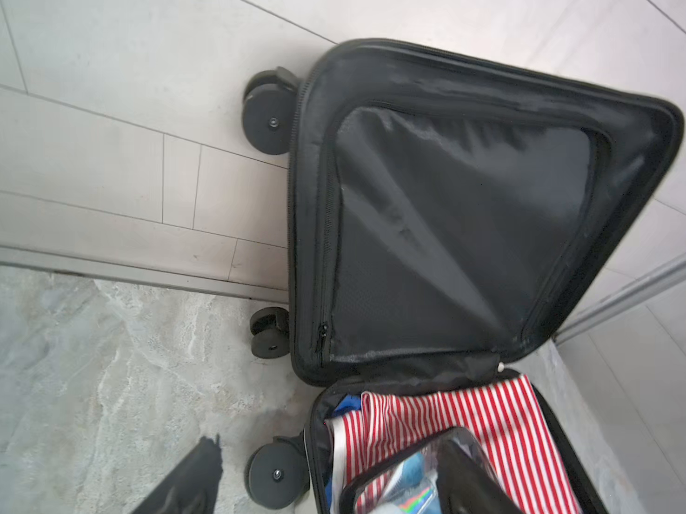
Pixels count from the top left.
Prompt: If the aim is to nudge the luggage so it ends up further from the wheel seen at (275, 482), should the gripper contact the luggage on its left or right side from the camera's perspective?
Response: left

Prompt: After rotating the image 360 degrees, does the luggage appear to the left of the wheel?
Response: no

